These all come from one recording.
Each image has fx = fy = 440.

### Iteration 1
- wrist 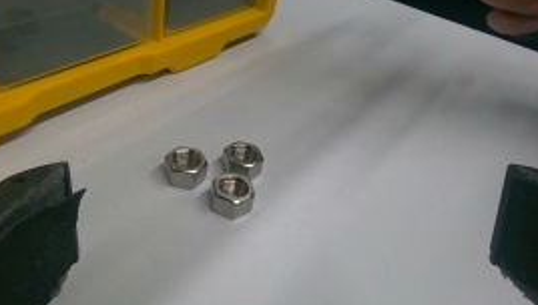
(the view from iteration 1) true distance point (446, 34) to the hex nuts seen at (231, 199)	401 mm
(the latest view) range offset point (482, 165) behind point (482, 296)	91 mm

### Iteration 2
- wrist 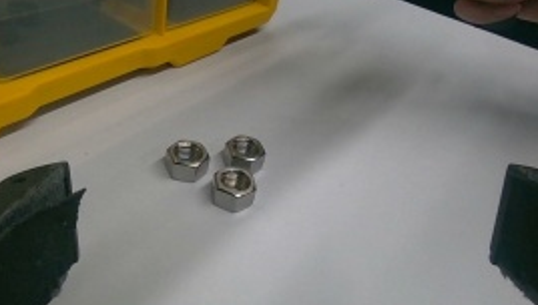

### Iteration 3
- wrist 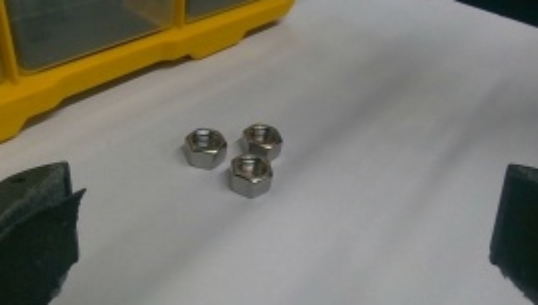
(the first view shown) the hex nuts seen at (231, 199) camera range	215 mm
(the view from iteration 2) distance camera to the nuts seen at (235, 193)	215 mm
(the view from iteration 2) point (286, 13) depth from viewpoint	446 mm
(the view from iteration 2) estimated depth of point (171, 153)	226 mm
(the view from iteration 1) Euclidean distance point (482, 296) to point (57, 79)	253 mm
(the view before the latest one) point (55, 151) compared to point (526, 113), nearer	point (55, 151)
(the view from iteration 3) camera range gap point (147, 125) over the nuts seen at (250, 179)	36 mm
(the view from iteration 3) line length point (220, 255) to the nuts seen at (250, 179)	42 mm
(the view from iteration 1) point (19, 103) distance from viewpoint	218 mm
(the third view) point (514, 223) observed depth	89 mm
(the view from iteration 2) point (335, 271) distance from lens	210 mm
